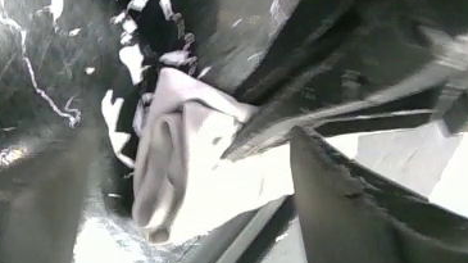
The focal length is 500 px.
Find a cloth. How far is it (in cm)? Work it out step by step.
Position in the image: (189, 190)
Endpoints: (189, 239), (237, 101)
Size in the image = sqrt((237 - 189)^2 + (239 - 101)^2) = 146 px
True size ≈ 5.3 cm
Distance from the camera = focal length * true size / size in the image = 500 * 5.3 / 146 = 18.2 cm
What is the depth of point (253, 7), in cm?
21.8
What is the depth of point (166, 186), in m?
0.174
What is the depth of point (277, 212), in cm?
26.4
